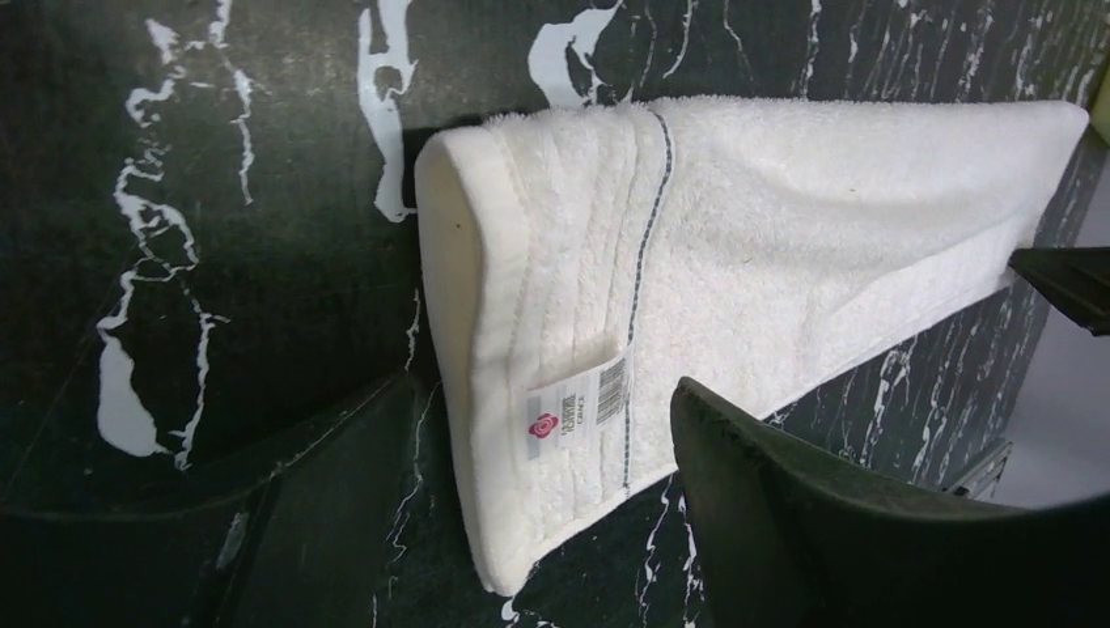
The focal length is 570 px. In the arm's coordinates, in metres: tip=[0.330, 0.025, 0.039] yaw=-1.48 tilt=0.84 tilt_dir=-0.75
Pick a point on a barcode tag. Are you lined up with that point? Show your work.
Barcode tag: at (572, 406)
Going straight down, the gripper lands at: (523, 382)
Error right in the picture ≈ 0.019 m
Error up in the picture ≈ -0.015 m
Picture right, in the arm's axes = (cos(yaw), sin(yaw)) = (cos(-1.48), sin(-1.48)) = (0.091, -0.996)
Picture up, in the arm's axes = (-sin(yaw), cos(yaw)) = (0.996, 0.091)
Move = error right * picture right + error up * picture up = 0.019 * (0.091, -0.996) + (-0.015) * (0.996, 0.091) = (-0.013, -0.020) m
New position = tip + move = (0.330, 0.025) + (-0.013, -0.020) = (0.317, 0.005) m
Distance to move = sqrt((-0.013)^2 + (-0.020)^2) = 0.024 m
Lined up (within 0.02 m)? 0.024 >= 0.02, so no
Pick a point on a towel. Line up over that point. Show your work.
Towel: at (727, 241)
Going straight down, the gripper lands at: (523, 382)
Error right in the picture ≈ 0.091 m
Error up in the picture ≈ 0.026 m
Picture right, in the arm's axes = (cos(yaw), sin(yaw)) = (cos(-1.48), sin(-1.48)) = (0.091, -0.996)
Picture up, in the arm's axes = (-sin(yaw), cos(yaw)) = (0.996, 0.091)
Move = error right * picture right + error up * picture up = 0.091 * (0.091, -0.996) + 0.026 * (0.996, 0.091) = (0.034, -0.088) m
New position = tip + move = (0.330, 0.025) + (0.034, -0.088) = (0.364, -0.063) m
Distance to move = sqrt(0.034^2 + (-0.088)^2) = 0.094 m
Lined up already (within 0.02 m)? 0.094 >= 0.02, so no
